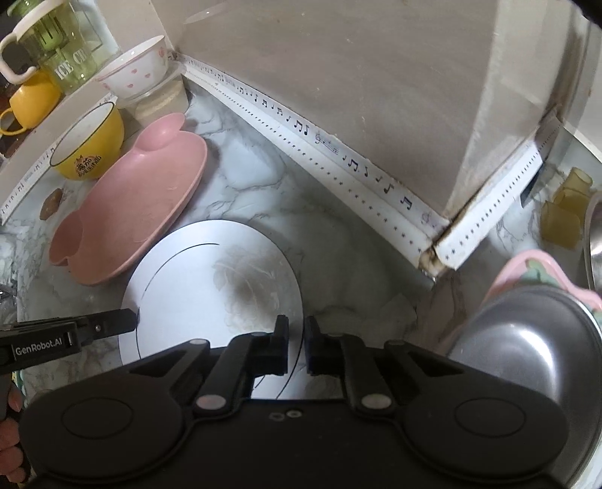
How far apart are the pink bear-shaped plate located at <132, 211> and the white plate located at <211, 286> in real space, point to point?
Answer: 16.0 cm
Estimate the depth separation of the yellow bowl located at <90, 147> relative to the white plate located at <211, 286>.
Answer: 7.2 cm
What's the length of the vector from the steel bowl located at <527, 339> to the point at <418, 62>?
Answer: 15.4 cm
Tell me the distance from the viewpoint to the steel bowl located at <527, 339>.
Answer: 11.6 cm
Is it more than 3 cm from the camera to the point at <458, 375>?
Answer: yes
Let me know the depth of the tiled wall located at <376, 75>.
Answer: 9.4 cm
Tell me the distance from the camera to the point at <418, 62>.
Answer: 7.2 cm
